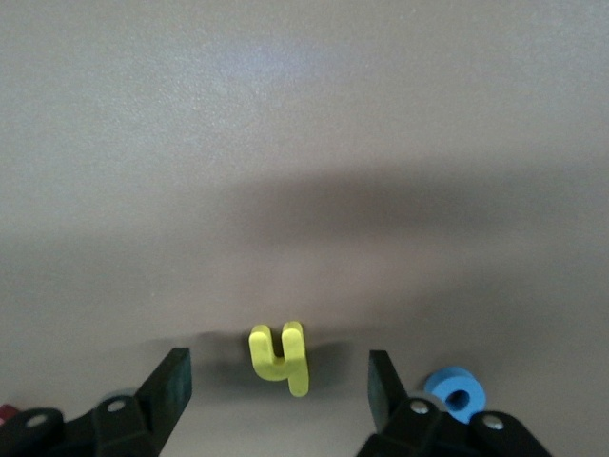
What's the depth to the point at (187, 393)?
5.9 inches
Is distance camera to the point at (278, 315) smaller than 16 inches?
yes
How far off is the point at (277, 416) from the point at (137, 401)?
3.2 inches
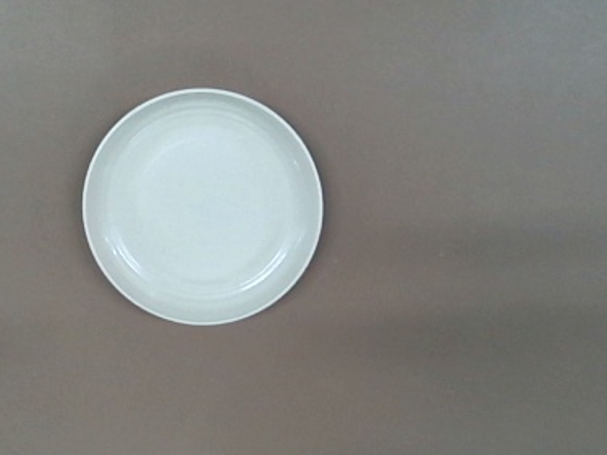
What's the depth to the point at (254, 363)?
22.6 inches
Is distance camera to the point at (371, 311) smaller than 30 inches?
yes
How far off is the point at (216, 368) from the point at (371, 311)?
5.9 inches
